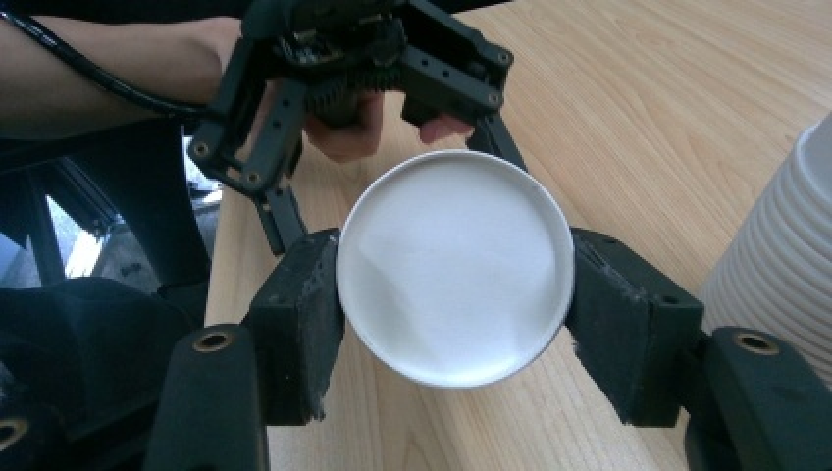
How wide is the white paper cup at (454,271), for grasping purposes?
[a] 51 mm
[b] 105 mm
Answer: a
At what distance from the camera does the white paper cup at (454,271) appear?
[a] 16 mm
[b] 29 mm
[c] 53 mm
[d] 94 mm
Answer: d
